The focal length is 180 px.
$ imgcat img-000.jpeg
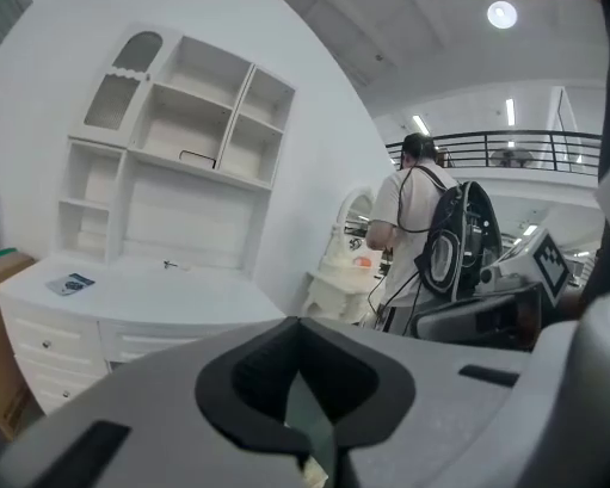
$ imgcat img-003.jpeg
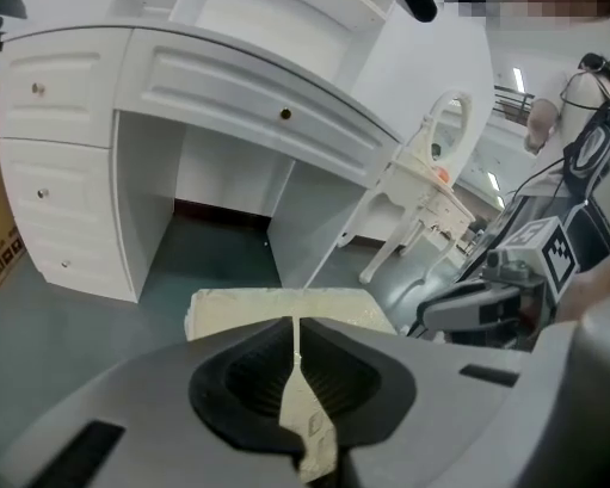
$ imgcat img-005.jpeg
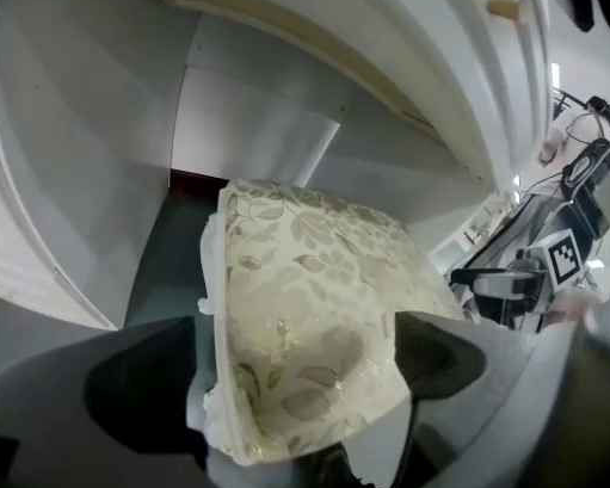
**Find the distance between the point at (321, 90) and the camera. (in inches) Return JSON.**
{"result_in": 19.6}

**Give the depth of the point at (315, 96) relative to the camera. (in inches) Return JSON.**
{"result_in": 20.2}

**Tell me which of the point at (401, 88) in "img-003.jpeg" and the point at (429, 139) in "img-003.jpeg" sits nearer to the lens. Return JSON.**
{"result": "point at (401, 88) in \"img-003.jpeg\""}

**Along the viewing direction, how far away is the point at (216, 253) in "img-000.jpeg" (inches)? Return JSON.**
{"result_in": 39.0}

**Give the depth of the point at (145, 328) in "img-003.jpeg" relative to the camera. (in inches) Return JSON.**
{"result_in": 17.4}

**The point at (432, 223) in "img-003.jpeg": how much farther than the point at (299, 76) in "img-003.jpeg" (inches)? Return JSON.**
{"result_in": 28.9}

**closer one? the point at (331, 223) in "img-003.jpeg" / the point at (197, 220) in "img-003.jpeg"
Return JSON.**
{"result": "point at (331, 223) in \"img-003.jpeg\""}

